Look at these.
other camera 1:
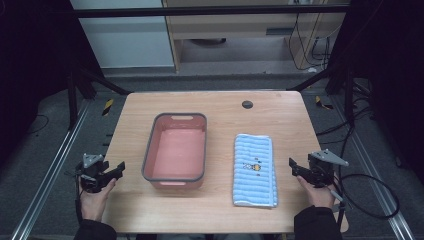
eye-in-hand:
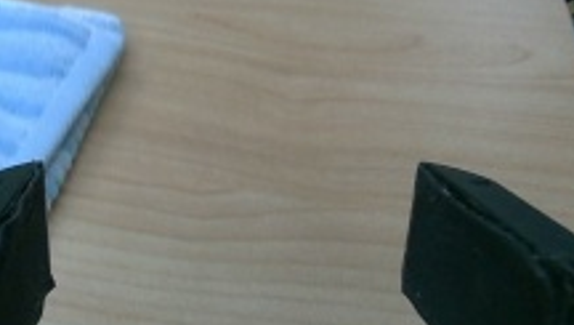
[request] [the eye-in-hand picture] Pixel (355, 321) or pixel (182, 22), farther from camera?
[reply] pixel (182, 22)
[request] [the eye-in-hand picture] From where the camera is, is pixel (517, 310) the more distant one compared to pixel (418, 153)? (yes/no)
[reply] no
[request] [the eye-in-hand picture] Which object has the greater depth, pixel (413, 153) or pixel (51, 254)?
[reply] pixel (413, 153)
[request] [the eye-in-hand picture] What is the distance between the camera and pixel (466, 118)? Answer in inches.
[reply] around 9.0 inches
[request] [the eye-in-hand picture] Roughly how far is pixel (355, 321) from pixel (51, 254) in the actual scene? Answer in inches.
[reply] around 3.7 inches
